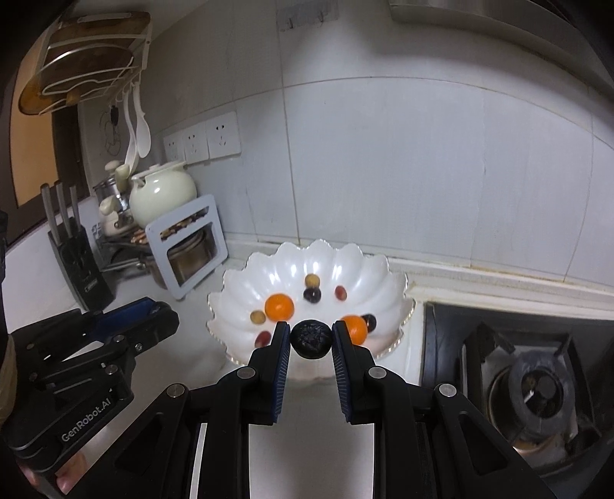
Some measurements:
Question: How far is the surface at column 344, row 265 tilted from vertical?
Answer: about 41 deg

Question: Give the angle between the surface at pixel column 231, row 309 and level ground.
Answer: about 55 deg

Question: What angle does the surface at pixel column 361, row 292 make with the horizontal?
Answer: about 32 deg

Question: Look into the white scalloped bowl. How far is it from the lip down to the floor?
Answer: about 60 mm

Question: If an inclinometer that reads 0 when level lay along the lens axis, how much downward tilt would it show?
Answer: about 28 deg

